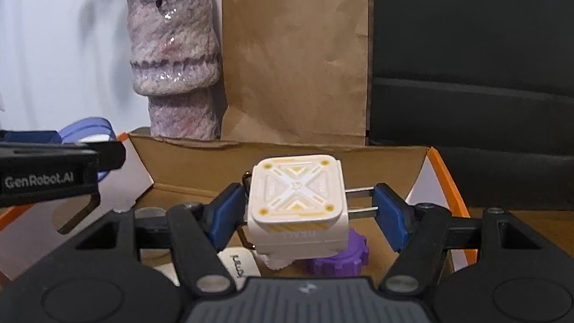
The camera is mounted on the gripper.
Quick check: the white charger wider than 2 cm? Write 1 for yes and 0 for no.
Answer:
1
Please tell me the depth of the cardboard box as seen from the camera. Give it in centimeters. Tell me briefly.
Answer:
Depth: 32.2 cm.
